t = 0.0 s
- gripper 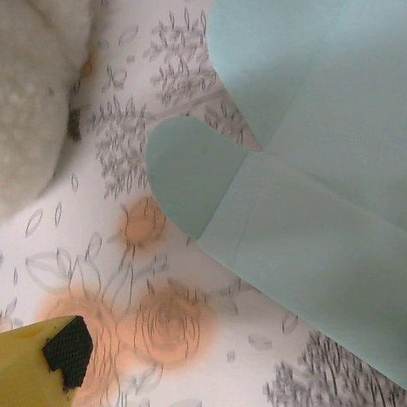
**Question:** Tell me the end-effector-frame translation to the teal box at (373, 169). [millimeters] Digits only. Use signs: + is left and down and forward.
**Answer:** (-39, -37, 31)

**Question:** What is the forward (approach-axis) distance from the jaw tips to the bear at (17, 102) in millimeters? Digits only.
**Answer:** 40

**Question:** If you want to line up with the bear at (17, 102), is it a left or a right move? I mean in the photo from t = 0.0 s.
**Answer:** left

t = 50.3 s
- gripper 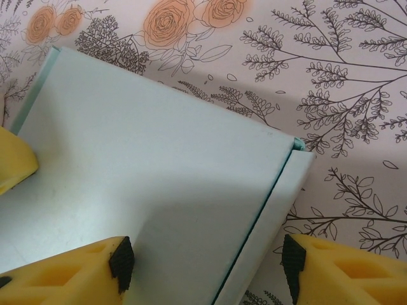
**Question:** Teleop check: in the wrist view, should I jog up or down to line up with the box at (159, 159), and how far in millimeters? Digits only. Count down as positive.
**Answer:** -26

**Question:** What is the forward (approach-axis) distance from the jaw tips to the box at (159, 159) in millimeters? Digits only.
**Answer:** 21

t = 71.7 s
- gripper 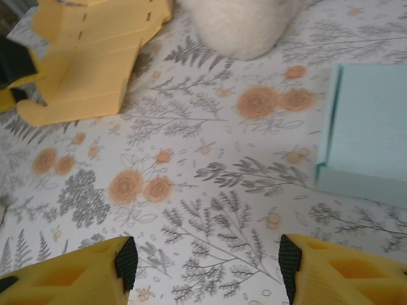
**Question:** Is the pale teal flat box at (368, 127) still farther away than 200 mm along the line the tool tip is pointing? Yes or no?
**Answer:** no

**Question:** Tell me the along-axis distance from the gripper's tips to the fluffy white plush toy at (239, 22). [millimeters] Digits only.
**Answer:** 213

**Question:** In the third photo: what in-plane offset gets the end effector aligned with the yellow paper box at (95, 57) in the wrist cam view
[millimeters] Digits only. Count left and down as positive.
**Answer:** (182, -41)

